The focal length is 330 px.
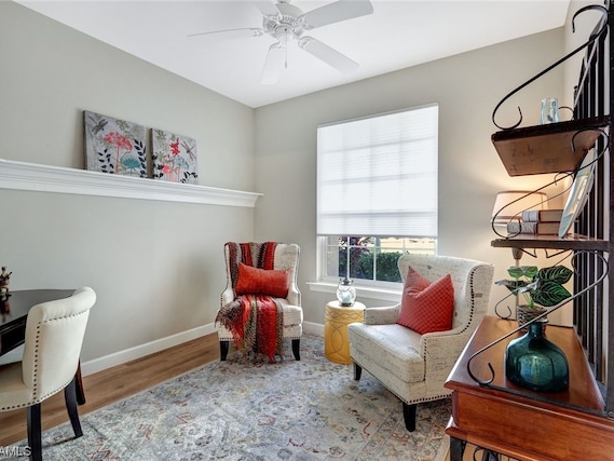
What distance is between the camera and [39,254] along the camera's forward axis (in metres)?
2.46

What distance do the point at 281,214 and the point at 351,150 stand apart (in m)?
1.17

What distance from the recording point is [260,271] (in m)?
3.39

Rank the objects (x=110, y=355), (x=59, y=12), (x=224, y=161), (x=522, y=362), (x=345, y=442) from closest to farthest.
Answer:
(x=522, y=362) < (x=345, y=442) < (x=59, y=12) < (x=110, y=355) < (x=224, y=161)

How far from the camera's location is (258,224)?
432 cm

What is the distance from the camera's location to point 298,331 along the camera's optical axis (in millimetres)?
3029

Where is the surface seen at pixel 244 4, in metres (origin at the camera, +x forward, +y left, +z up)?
(2.31, 0.44, 1.57)

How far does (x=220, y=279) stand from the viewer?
12.8ft

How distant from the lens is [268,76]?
8.67 feet

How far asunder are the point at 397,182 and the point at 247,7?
6.49ft

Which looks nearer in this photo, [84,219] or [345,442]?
[345,442]

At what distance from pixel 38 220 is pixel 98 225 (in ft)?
1.41

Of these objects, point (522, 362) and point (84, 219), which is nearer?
point (522, 362)

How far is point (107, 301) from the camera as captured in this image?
9.45 ft

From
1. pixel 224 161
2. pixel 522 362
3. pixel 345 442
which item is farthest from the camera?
pixel 224 161

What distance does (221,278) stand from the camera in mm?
3921

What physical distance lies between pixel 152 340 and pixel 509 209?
10.9ft

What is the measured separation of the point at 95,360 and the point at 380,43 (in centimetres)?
359

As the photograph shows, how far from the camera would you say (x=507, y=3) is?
2.29m

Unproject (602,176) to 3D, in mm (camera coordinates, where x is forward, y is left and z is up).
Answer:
(1105, -982, 179)

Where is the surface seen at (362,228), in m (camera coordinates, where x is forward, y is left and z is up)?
(3.53, -0.59, 0.02)

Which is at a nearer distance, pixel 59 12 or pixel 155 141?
pixel 59 12

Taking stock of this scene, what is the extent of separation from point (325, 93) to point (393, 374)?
298cm
